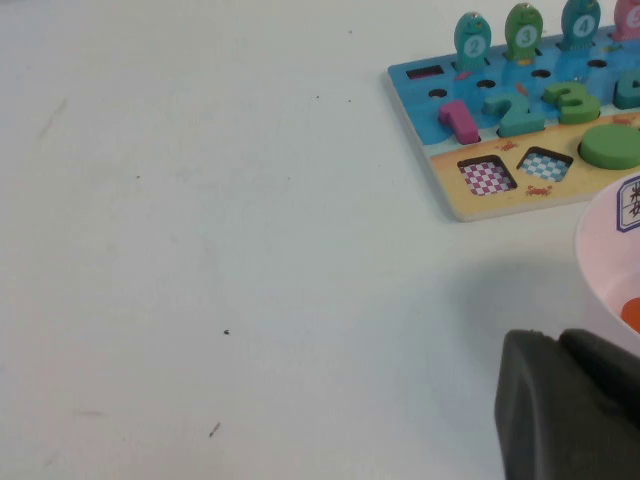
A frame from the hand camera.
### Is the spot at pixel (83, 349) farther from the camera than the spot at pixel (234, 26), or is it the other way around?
spot at pixel (234, 26)

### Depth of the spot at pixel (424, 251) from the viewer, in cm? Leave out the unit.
30.2

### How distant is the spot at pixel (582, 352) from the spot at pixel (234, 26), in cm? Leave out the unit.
50.5

